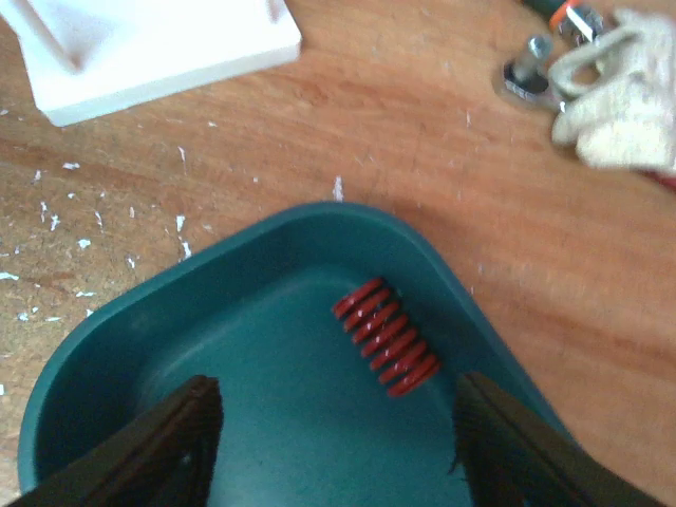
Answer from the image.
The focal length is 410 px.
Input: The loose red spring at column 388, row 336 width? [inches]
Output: approx. 1.1 inches
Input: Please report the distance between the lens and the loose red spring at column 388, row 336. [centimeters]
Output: approx. 19.0 centimeters
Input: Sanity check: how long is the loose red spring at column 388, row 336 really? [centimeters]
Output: approx. 5.1 centimeters
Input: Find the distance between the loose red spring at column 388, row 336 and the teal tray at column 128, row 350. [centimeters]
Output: approx. 11.3 centimeters
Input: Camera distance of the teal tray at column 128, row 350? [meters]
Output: approx. 0.170 meters
